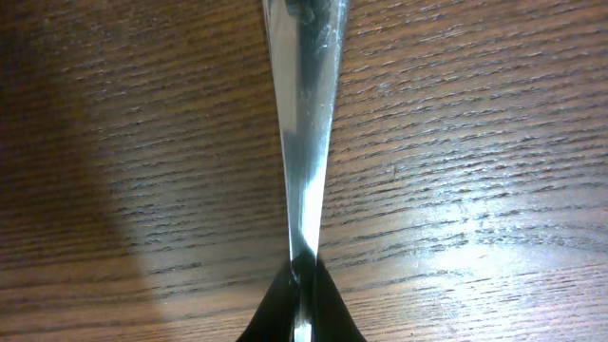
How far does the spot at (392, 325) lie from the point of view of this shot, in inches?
4.0 inches.
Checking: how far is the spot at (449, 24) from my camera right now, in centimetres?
6.7 centimetres.
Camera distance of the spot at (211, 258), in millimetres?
93 millimetres.
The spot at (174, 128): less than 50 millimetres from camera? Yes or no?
No.
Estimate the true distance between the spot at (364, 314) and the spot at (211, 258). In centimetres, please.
5.3 centimetres.
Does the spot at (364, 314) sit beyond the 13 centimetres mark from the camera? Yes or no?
No.
